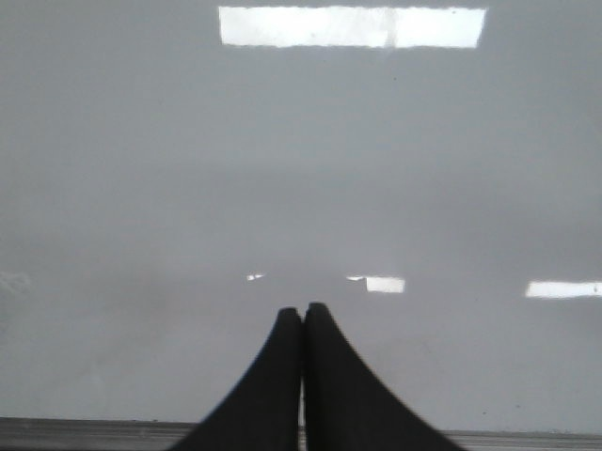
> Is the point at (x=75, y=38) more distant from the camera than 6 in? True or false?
True.
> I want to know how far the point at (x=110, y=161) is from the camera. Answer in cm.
In camera coordinates, the point at (x=110, y=161) has a depth of 29.9 cm.
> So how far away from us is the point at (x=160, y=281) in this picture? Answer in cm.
Along the camera's viewing axis, the point at (x=160, y=281) is 29.8 cm out.
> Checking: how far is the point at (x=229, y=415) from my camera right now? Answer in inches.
The point at (x=229, y=415) appears at a camera distance of 2.8 in.
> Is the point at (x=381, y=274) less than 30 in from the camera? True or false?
True.
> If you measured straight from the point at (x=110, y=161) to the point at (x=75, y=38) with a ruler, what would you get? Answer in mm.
Measured point to point, the point at (x=110, y=161) and the point at (x=75, y=38) are 82 mm apart.
